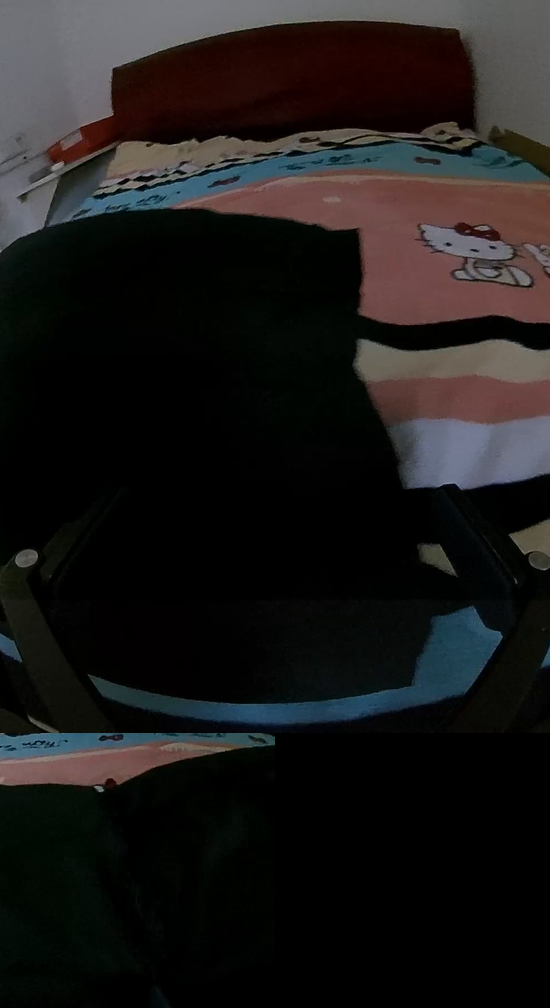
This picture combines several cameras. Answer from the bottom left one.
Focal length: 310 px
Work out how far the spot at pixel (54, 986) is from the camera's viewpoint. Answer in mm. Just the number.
119
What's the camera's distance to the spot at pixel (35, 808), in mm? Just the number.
186
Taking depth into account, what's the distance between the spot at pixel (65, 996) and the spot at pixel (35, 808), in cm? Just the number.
12.0
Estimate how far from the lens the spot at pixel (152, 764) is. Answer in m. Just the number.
0.641
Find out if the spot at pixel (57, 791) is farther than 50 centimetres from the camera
No
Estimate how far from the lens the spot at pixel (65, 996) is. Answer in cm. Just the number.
11.9
